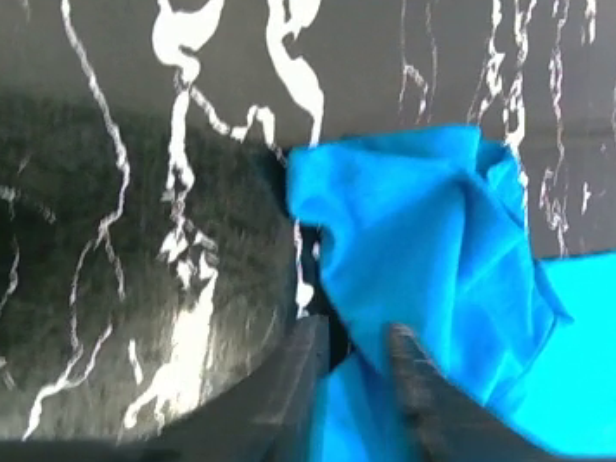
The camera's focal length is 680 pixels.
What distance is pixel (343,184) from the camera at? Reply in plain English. I'd say 222 mm.
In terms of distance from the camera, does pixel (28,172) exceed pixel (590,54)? no
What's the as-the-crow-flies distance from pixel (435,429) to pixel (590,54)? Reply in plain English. ~343 mm
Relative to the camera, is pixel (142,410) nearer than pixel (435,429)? no
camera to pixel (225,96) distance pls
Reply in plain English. I'd say 205 mm.
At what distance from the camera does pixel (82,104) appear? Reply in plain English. About 177 mm from the camera.
